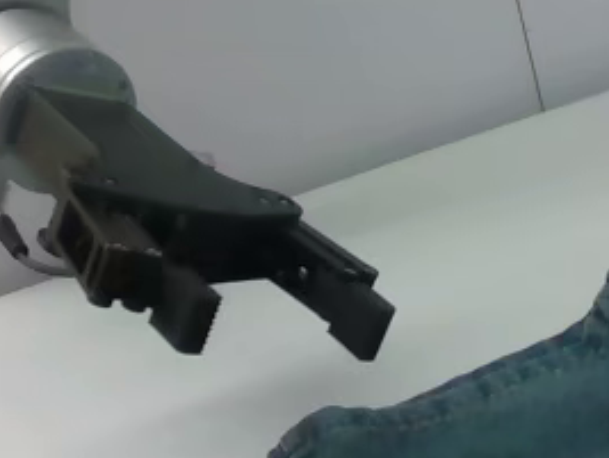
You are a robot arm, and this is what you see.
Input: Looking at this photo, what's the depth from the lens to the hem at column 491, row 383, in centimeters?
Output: Roughly 55.7 cm.
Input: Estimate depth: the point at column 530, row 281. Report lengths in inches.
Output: Roughly 26.0 in.
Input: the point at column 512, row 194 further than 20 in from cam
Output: Yes.
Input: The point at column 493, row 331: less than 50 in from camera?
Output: Yes.
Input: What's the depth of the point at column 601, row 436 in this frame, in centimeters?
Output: Roughly 50.1 cm.
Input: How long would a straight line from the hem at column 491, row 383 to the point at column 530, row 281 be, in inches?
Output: Roughly 4.5 in.
